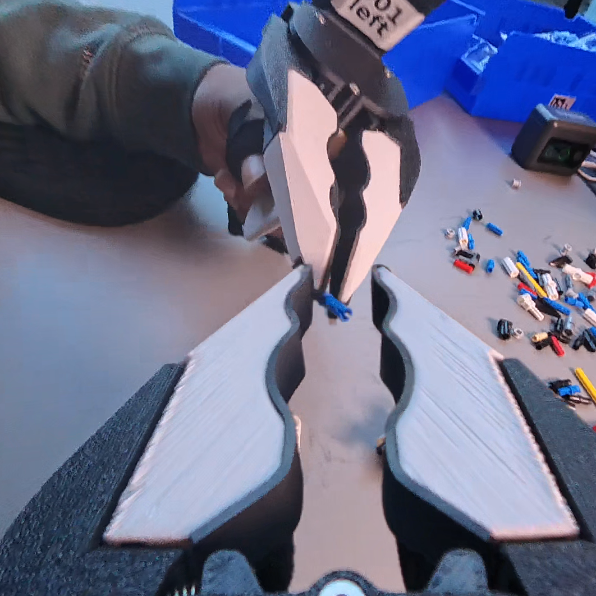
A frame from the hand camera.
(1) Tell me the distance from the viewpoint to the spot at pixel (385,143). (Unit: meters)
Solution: 0.21 m
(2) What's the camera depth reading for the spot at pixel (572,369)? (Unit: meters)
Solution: 0.29 m
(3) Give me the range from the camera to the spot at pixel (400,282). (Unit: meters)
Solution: 0.12 m
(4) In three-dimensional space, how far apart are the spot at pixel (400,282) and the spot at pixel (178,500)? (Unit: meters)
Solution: 0.08 m
